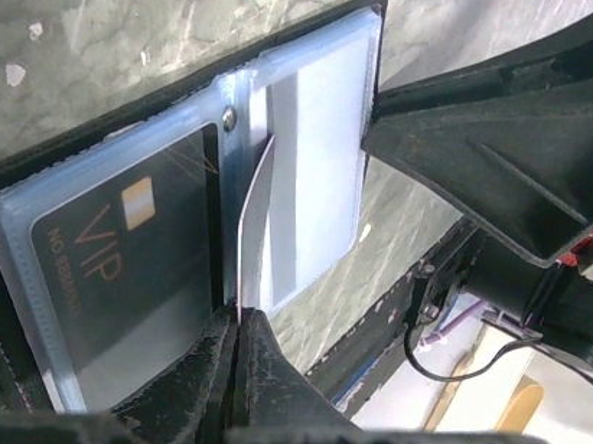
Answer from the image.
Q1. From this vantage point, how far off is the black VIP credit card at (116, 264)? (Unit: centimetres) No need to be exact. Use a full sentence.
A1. From the viewpoint of this photo, the black VIP credit card at (116, 264) is 13 centimetres away.

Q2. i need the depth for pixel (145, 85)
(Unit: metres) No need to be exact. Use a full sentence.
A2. From the lens, pixel (145, 85) is about 0.13 metres away.

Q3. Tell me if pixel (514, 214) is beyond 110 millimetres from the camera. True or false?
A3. true

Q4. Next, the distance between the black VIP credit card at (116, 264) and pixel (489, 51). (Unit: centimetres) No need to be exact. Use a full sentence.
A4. The distance from the black VIP credit card at (116, 264) to pixel (489, 51) is 27 centimetres.

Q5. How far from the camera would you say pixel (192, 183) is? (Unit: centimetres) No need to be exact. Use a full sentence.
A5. Seen from the camera, pixel (192, 183) lies at a depth of 14 centimetres.

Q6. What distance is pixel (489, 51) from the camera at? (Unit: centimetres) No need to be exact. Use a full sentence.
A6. The distance between the lens and pixel (489, 51) is 32 centimetres.

